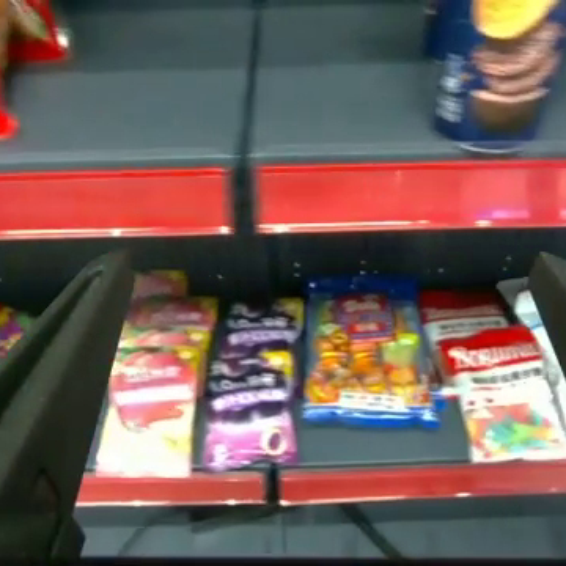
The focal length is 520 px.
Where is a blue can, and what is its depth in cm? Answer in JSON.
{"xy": [508, 41], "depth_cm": 27.0}
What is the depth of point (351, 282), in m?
0.766
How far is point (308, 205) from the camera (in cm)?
31.5
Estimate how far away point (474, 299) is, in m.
0.772
